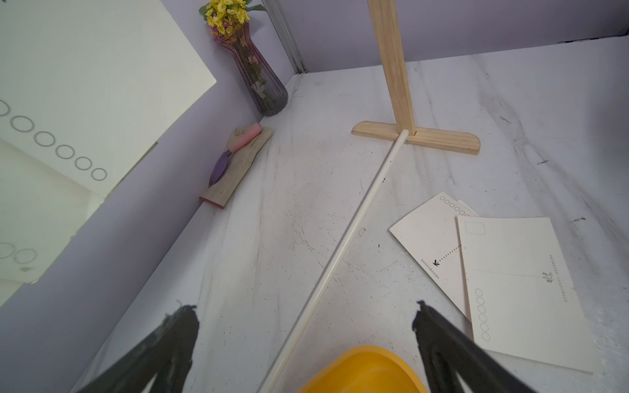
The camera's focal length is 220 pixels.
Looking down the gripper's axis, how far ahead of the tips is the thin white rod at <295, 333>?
Approx. 12.7 centimetres.
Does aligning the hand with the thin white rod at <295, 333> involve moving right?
No.
